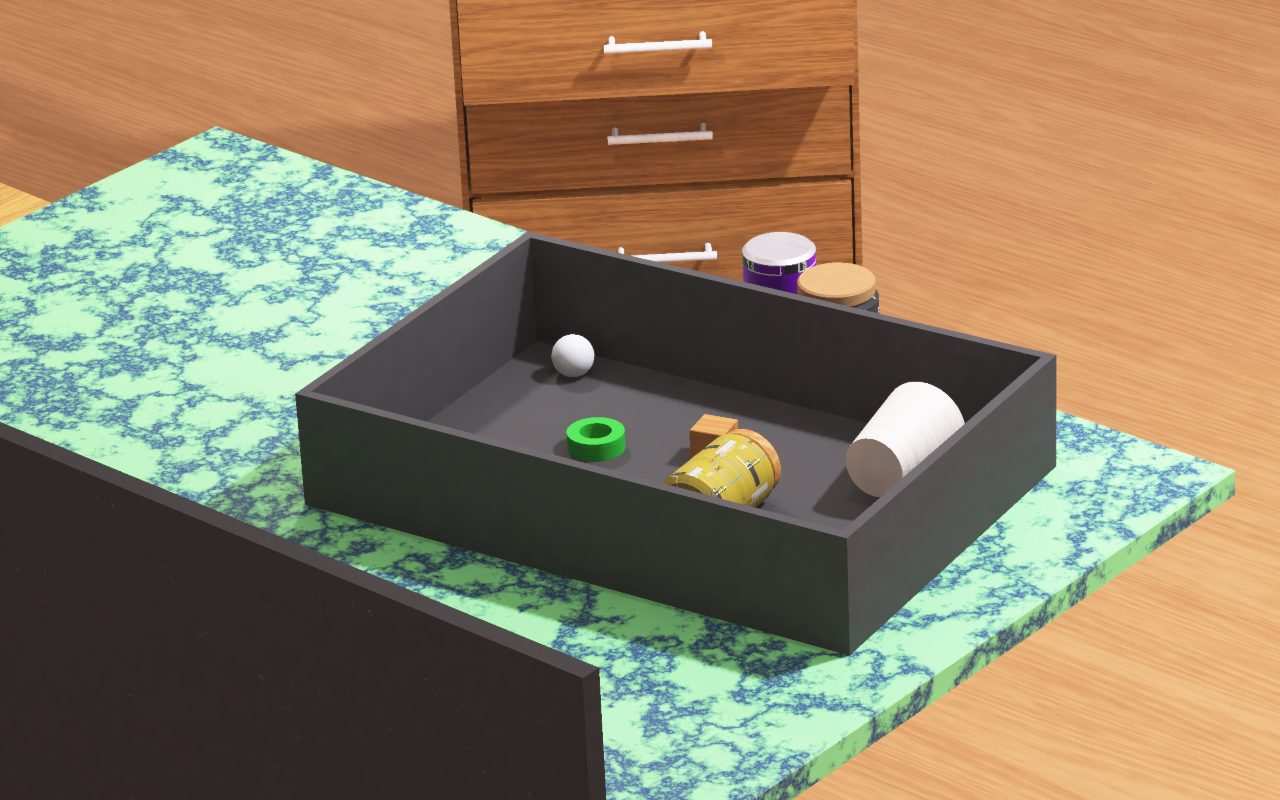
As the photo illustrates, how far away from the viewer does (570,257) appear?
448.0 cm

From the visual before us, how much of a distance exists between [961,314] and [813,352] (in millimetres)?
1737

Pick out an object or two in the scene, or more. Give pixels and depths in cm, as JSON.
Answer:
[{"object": "ball", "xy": [572, 355], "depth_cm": 445.0}]

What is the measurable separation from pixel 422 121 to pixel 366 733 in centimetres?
307.2

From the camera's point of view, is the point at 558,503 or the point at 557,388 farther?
the point at 557,388

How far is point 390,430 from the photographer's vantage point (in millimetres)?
4167

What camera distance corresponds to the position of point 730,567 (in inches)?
157.88

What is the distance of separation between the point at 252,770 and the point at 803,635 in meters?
0.51

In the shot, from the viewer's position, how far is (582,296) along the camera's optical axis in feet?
14.74

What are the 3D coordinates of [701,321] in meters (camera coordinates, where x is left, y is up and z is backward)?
(-0.061, 0.078, -4.423)

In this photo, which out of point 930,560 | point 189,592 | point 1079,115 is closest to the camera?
point 189,592

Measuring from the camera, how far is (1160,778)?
5021mm

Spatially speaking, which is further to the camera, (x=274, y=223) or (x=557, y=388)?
(x=274, y=223)

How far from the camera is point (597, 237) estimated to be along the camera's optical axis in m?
5.70

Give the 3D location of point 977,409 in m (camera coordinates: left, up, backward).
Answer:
(-0.324, -0.009, -4.283)

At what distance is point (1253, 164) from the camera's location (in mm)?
6469

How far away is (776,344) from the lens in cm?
438.3

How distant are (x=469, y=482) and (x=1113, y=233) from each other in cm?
231.8
